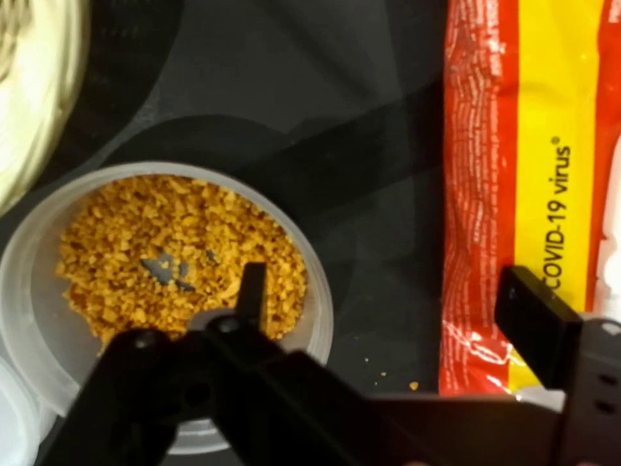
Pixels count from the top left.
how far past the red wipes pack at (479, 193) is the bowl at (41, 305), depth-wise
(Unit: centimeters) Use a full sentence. The distance from the camera to the bowl at (41, 305) minus the distance to the red wipes pack at (479, 193) comes out to 2.5 cm.
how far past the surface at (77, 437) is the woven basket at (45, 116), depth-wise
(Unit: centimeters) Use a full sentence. The distance from the camera to the woven basket at (45, 116) minus the distance to the surface at (77, 437) comes out to 4.9 cm.
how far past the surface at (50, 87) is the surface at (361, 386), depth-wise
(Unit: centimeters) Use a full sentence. The distance from the camera to the surface at (361, 386) minus the distance to the surface at (50, 87) comes out to 10.1 cm.
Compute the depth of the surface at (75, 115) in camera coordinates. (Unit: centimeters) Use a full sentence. The picture puts the surface at (75, 115) at a depth of 17.8 cm.
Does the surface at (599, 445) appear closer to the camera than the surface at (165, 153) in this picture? yes
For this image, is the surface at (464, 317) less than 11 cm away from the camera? no
